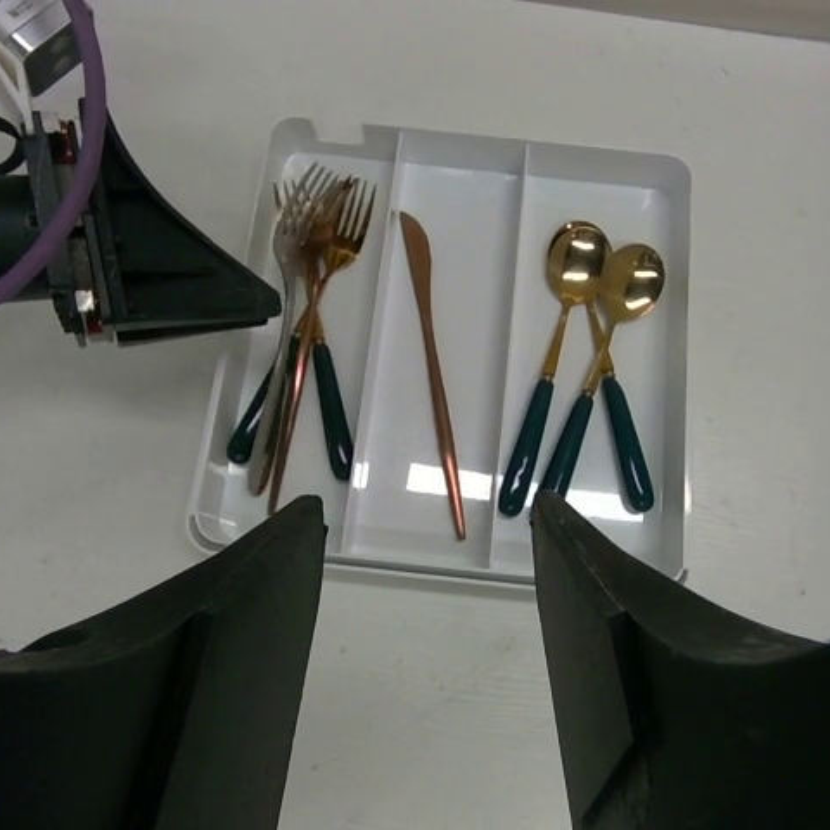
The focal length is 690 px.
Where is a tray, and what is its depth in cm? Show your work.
Pixel: (491, 199)
Endpoints: (464, 574), (470, 135)
Span in pixels = √((470 - 464)² + (574 - 135)²) = 439 px
Physical span ≈ 27.3 cm
Distance from the camera = focal length × physical span / span in pixels = 690 × 27.3 / 439 = 42.9 cm
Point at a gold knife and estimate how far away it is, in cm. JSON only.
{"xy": [419, 251], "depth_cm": 43.5}
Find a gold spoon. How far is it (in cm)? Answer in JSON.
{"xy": [633, 277], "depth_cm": 40.5}
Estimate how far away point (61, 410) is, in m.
0.414
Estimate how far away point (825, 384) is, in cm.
42.6
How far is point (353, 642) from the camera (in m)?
0.386
